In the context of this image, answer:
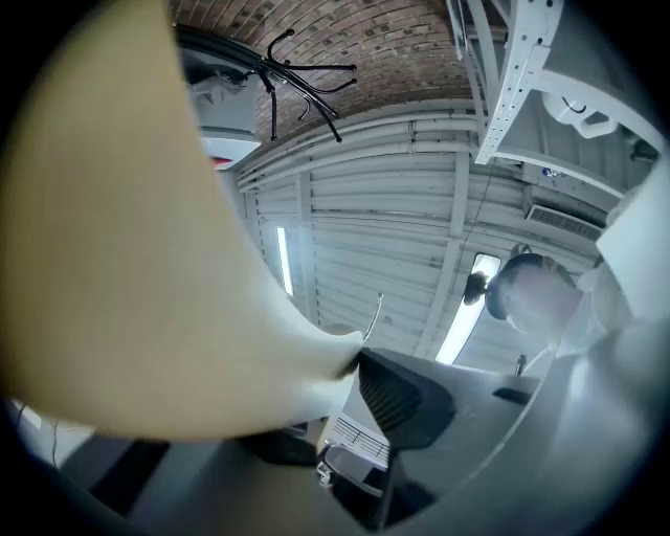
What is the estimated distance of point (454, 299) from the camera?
145.1cm

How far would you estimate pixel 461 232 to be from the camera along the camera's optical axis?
3.760ft

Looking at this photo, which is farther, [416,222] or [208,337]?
[416,222]

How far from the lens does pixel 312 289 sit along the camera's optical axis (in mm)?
2792

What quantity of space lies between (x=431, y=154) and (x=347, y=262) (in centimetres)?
165.0

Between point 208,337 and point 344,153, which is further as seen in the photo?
point 344,153

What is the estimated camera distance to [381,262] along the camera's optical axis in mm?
1917

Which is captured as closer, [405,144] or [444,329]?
[405,144]

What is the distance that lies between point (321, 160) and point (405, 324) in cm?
224.2

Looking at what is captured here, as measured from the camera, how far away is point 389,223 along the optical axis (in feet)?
5.573

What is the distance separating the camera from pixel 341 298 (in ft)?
8.307

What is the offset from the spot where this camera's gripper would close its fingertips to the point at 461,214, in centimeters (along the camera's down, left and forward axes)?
(-53.5, -103.6, 98.7)

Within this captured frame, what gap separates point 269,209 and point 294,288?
5.641ft

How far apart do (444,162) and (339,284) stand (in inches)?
80.74

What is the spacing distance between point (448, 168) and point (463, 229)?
2.003ft

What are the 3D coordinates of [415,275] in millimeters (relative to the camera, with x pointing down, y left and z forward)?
(58, -891, 1716)

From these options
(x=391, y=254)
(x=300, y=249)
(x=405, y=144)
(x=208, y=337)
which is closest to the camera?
(x=208, y=337)

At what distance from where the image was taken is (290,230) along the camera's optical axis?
276.2 centimetres

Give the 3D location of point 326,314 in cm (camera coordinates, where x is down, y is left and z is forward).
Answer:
(82.8, 22.0, 291.6)

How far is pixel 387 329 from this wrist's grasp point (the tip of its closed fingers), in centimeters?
233.3

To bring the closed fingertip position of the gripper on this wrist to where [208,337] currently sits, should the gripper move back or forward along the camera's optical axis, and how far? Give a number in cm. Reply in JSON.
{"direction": "back", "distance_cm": 6.5}

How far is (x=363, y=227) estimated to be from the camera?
1.904 m

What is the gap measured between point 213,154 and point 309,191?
5.813 feet

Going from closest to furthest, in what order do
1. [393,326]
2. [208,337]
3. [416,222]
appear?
[208,337] < [416,222] < [393,326]

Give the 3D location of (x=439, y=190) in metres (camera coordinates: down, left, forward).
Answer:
(-0.792, -0.990, 1.292)

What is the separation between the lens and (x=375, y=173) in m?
1.592

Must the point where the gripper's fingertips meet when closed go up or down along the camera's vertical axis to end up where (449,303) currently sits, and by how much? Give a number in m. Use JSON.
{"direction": "down", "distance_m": 0.297}
